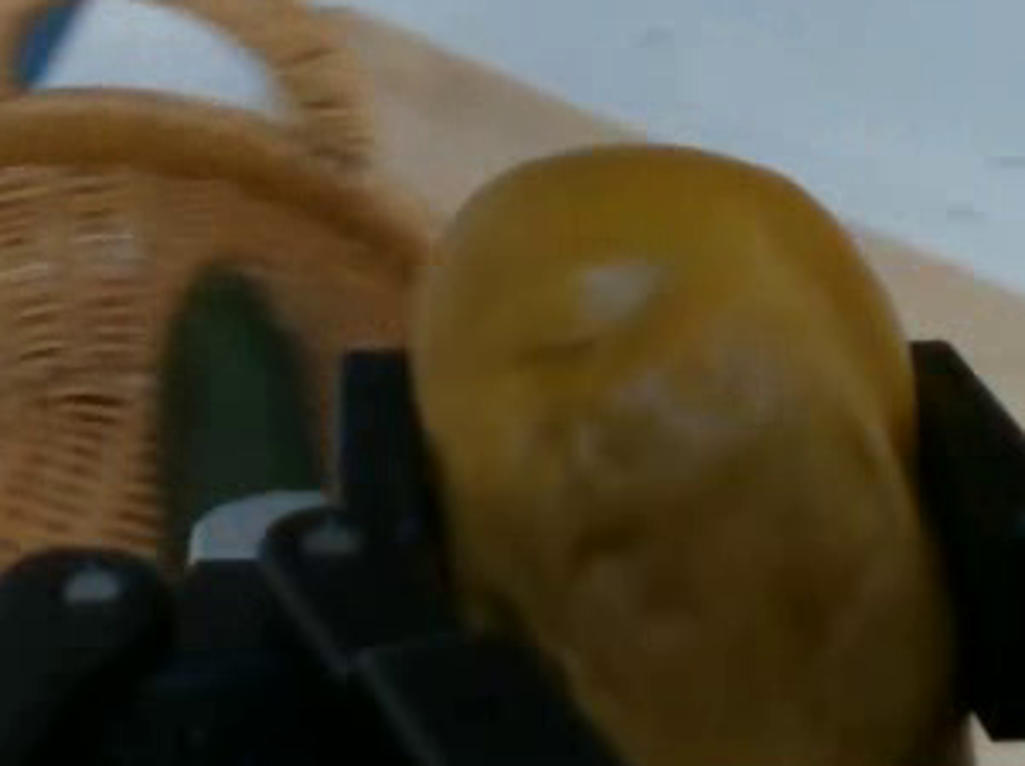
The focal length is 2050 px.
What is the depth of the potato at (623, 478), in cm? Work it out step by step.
True size ≈ 3.7 cm
Opposite edges: (448, 504), (910, 438)
Apparent size = √((910 − 448)² + (504 − 438)²) = 467 px
Distance from the camera = focal length × true size / apparent size = 2050 × 3.7 / 467 = 16.2 cm
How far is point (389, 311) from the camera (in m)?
0.471
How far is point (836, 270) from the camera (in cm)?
16.6
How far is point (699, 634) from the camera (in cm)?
14.8
